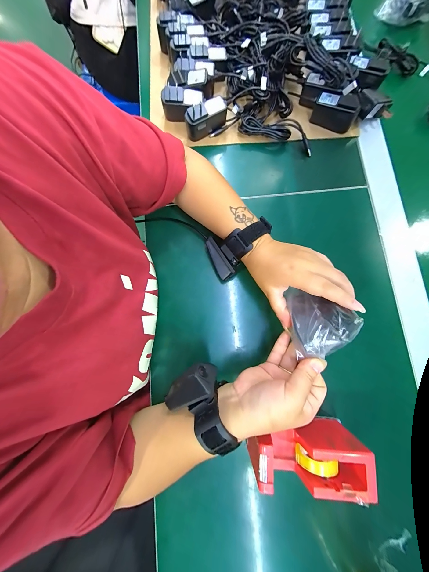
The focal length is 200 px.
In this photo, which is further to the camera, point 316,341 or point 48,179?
point 316,341

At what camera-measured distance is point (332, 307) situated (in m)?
0.205

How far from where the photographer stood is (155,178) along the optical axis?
0.249 metres

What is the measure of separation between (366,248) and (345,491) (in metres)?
0.337

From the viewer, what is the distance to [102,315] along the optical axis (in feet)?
0.681

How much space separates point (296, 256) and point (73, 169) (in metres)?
0.237

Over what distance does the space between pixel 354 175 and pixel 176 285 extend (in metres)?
0.372

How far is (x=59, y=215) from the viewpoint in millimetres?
165

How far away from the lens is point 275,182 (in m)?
0.360

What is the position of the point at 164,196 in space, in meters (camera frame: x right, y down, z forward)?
(-0.071, -0.128, 0.285)

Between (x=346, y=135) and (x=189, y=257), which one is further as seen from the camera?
(x=346, y=135)

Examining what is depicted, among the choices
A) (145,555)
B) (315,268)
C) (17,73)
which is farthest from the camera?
(145,555)

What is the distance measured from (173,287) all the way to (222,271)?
0.088 m

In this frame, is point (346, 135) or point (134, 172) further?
point (346, 135)

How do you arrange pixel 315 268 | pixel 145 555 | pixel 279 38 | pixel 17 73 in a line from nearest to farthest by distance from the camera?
pixel 17 73 < pixel 315 268 < pixel 279 38 < pixel 145 555

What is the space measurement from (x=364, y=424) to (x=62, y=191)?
1.578 feet

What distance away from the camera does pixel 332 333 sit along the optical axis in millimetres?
200

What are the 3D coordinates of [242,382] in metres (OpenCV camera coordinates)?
(0.032, 0.108, 0.223)

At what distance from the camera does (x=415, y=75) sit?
16.07 inches

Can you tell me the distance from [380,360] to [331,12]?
0.625 metres

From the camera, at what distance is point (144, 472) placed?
0.230 m

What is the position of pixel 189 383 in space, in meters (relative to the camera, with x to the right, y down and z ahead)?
(-0.027, 0.104, 0.211)

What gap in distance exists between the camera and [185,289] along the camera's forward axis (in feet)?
1.079
